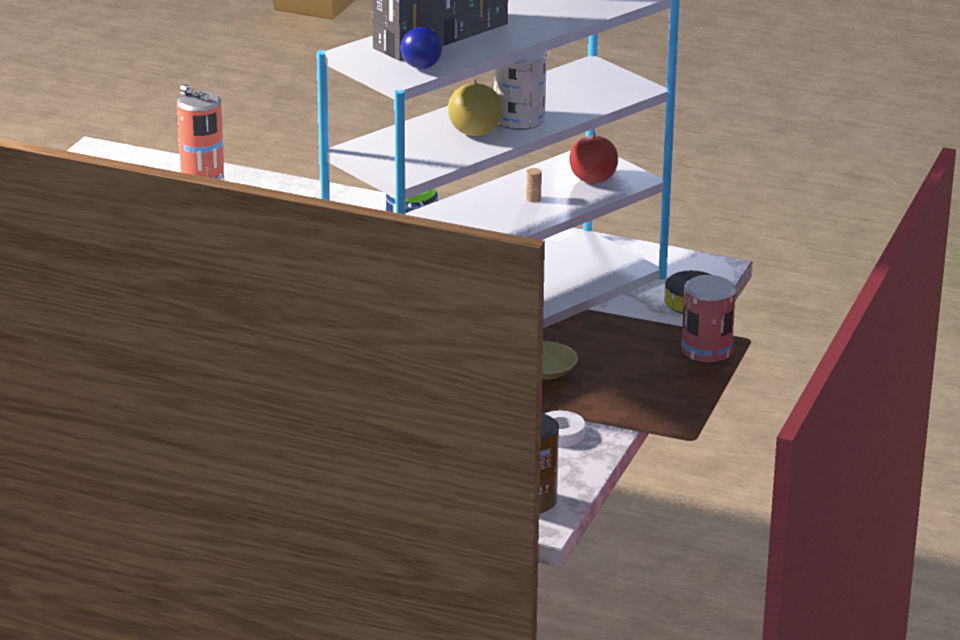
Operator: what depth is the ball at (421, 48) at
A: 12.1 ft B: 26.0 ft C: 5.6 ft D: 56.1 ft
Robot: A
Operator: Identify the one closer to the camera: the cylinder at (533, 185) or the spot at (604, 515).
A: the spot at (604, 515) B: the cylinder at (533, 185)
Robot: B
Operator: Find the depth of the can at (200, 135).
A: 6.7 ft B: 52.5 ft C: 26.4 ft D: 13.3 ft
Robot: D
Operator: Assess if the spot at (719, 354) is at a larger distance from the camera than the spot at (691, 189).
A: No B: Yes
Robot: A
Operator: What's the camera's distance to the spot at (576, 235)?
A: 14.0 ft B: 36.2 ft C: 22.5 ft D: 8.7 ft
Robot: A
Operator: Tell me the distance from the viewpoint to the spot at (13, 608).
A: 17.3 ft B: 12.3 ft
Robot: B
